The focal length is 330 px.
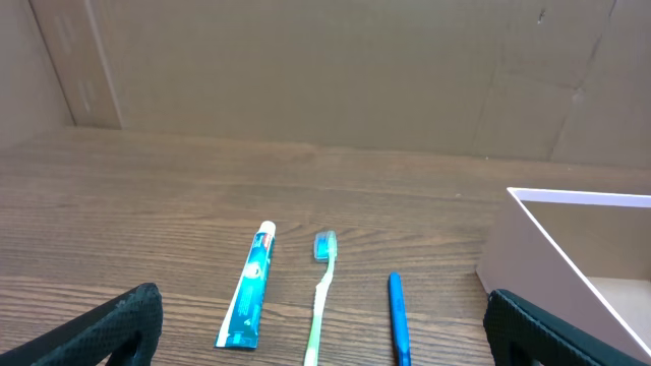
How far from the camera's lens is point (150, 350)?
0.089 meters

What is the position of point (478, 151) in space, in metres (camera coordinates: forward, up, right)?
(0.609, 0.059, 0.281)

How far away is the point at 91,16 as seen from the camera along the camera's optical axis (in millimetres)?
532

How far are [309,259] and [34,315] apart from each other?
24.4 cm

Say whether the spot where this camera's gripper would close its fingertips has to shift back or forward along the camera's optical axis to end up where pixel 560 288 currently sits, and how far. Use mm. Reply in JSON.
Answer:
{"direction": "forward", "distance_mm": 127}

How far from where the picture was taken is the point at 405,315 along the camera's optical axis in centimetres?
28.4

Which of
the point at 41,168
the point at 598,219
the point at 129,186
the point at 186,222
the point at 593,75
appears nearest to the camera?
the point at 598,219

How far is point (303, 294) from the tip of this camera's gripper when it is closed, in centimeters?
22.9

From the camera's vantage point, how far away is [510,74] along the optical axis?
53.6cm

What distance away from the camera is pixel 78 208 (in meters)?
0.410

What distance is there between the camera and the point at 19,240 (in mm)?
355

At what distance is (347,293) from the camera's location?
0.316 metres

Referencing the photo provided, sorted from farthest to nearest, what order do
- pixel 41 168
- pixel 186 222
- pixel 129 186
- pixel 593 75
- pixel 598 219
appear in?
pixel 593 75
pixel 41 168
pixel 129 186
pixel 186 222
pixel 598 219

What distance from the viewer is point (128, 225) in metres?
0.387

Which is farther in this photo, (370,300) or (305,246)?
(305,246)

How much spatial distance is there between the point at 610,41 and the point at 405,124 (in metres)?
0.329

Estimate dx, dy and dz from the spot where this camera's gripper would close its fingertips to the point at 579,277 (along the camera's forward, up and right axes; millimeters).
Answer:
(111, -25, 160)

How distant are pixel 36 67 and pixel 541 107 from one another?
87.2 centimetres

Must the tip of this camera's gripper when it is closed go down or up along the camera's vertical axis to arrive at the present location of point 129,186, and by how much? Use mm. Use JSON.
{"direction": "up", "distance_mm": 30}

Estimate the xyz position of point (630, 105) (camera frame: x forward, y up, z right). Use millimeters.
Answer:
(550, 132, 510)

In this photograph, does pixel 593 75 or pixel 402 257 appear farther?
pixel 593 75

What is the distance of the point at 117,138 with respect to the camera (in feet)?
1.975

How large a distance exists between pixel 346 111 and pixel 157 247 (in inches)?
14.67

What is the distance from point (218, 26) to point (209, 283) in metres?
0.410

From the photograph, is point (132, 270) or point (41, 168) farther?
point (41, 168)

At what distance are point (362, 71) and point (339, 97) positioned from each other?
0.190 feet

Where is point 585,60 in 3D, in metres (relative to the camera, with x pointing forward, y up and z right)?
(0.519, 0.196, 0.411)
